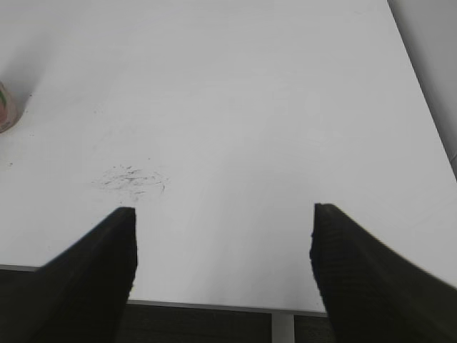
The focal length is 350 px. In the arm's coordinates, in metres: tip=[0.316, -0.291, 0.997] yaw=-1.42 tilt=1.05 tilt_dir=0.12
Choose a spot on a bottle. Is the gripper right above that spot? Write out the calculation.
Bottle: pixel (10, 116)
Spot straight below the gripper: (210, 340)
Offset right in the image: about -0.248 m
Offset up in the image: about 0.246 m
Image right, in the arm's axes = (cos(yaw), sin(yaw)) = (cos(-1.42), sin(-1.42)) = (0.150, -0.989)
Image up, in the arm's axes = (-sin(yaw), cos(yaw)) = (0.989, 0.150)
Move = offset right * image right + offset up * image up = -0.248 * (0.150, -0.989) + 0.246 * (0.989, 0.150) = (0.206, 0.282) m
Target = tip + move = (0.316, -0.291) + (0.206, 0.282) = (0.522, -0.009) m
Distance to move = sqrt(0.206^2 + 0.282^2) = 0.349 m
Lined up (within 0.02 m)? 0.349 >= 0.02, so no
